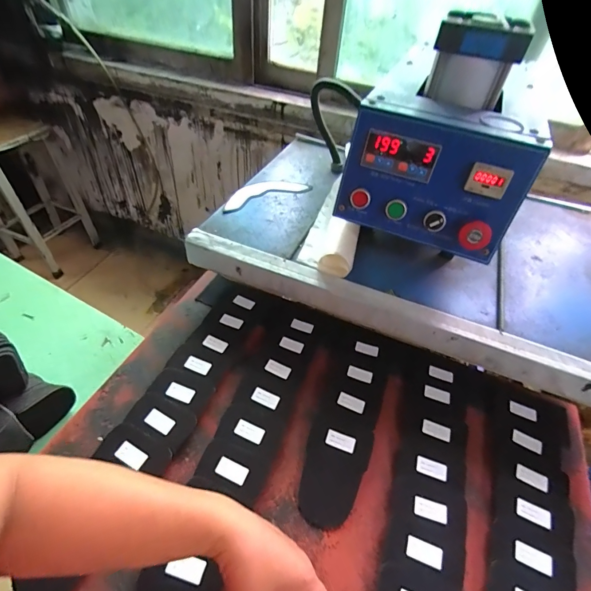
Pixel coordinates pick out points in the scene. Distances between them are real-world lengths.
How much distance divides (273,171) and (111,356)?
1.690ft

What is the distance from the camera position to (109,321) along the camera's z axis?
709mm

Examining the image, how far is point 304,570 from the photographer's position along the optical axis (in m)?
0.32

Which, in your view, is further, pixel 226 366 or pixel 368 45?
pixel 368 45

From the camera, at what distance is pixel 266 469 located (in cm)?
47.2

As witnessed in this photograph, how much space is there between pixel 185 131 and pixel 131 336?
1.04 m

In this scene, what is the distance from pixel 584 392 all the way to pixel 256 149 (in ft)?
4.19

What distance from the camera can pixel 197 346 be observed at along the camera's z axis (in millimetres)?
586

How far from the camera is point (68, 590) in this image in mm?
373

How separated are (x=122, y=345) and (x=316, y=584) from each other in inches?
21.36

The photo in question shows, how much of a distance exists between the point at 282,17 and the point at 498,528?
4.671 ft

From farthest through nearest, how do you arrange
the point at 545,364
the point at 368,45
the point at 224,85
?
the point at 224,85 > the point at 368,45 > the point at 545,364

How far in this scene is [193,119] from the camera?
133.6cm

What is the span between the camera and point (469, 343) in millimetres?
504

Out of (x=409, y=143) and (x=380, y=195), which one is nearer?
(x=409, y=143)

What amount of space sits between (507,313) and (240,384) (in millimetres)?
427

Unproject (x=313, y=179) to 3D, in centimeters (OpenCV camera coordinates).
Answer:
(4.1, -25.8, 77.5)

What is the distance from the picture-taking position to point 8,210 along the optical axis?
1684mm

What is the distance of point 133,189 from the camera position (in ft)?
5.78

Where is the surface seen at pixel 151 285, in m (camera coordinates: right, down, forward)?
(-0.781, -0.057, 1.899)

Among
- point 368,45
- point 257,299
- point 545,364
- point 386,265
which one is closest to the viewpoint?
point 545,364

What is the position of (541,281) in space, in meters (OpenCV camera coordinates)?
(0.418, -0.024, 0.595)

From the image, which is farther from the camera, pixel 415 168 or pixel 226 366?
pixel 226 366
